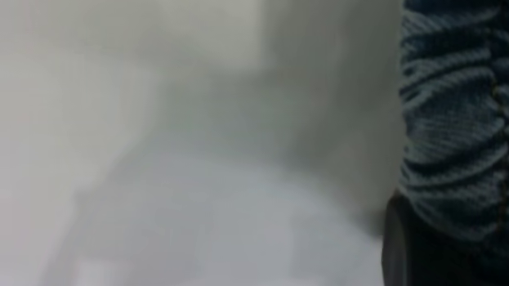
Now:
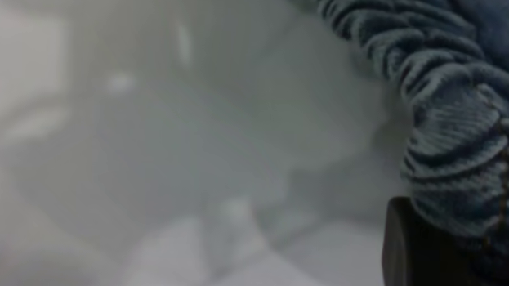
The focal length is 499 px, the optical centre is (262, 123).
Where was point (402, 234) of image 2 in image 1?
on the gripper
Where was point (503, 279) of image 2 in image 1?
on the gripper
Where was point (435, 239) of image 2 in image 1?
on the gripper
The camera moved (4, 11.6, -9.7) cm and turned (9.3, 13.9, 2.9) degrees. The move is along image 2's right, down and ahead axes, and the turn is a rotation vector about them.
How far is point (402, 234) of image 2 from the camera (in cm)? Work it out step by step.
Same point in image 1: it moves with the camera, so can't triangulate
Estimated depth ~ 10.8 cm
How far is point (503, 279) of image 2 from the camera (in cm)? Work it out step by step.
Same point in image 1: it moves with the camera, so can't triangulate
Estimated depth ~ 10.1 cm
